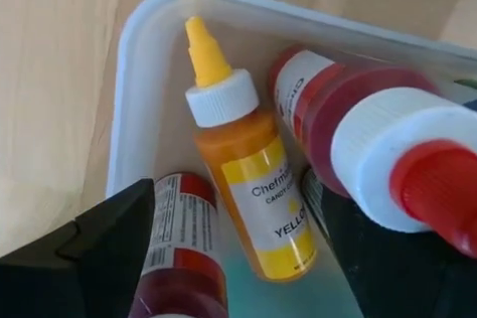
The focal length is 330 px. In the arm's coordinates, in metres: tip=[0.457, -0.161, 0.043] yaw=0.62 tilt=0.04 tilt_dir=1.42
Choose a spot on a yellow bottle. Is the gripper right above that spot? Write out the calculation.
Yellow bottle: at (256, 176)
Where the gripper would land: (237, 173)
Gap right in the picture ≈ 0.007 m
Gap up in the picture ≈ -0.001 m
Picture right, in the arm's axes = (cos(yaw), sin(yaw)) = (cos(0.62), sin(0.62)) = (0.814, 0.581)
Picture up, in the arm's axes = (-sin(yaw), cos(yaw)) = (-0.581, 0.814)
Move = gap right * picture right + gap up * picture up = 0.007 * (0.814, 0.581) + (-0.001) * (-0.581, 0.814) = (0.006, 0.003) m
Goal = tip + move = (0.457, -0.161) + (0.006, 0.003) = (0.463, -0.158) m
Distance to move = sqrt(0.006^2 + 0.003^2) = 0.007 m
Lined up (within 0.02 m)? 0.007 < 0.02, so yes
